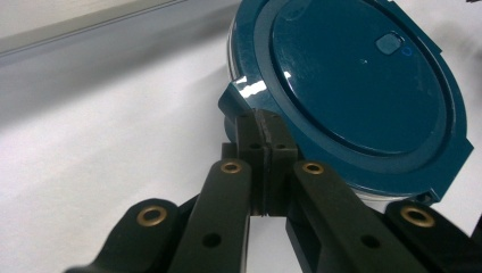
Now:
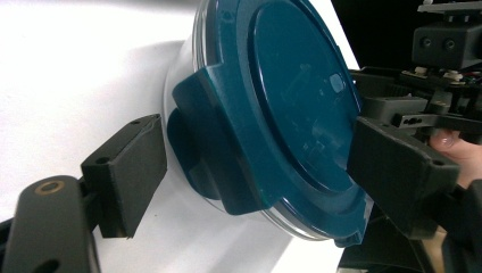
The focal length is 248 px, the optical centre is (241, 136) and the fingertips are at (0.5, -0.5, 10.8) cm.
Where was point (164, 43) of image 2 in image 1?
[220, 69]
